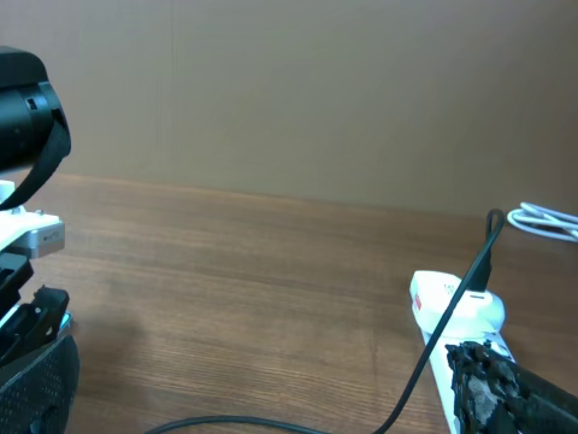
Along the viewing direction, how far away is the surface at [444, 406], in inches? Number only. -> 12.0
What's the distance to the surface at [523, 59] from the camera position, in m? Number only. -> 0.526
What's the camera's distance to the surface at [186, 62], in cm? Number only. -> 55.5
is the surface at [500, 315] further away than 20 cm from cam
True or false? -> true
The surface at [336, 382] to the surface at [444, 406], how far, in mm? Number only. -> 83
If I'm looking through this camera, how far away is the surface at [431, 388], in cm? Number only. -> 32.1
